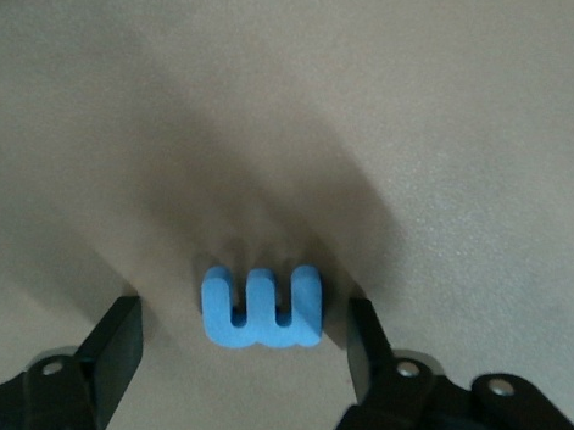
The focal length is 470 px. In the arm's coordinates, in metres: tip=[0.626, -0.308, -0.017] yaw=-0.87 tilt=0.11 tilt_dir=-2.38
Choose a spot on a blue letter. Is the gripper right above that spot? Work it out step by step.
Blue letter: pixel (260, 307)
Going straight down, the gripper lands at: (243, 334)
Error right in the image ≈ 0.007 m
Error up in the image ≈ 0.020 m
Image right, in the arm's axes = (cos(yaw), sin(yaw)) = (cos(-0.87), sin(-0.87)) = (0.645, -0.764)
Image up, in the arm's axes = (-sin(yaw), cos(yaw)) = (0.764, 0.645)
Move = error right * image right + error up * image up = 0.007 * (0.645, -0.764) + 0.020 * (0.764, 0.645) = (0.020, 0.008) m
New position = tip + move = (0.626, -0.308) + (0.020, 0.008) = (0.646, -0.300) m
Distance to move = sqrt(0.020^2 + 0.008^2) = 0.022 m
Lined up (within 0.02 m)? 0.022 >= 0.02, so no
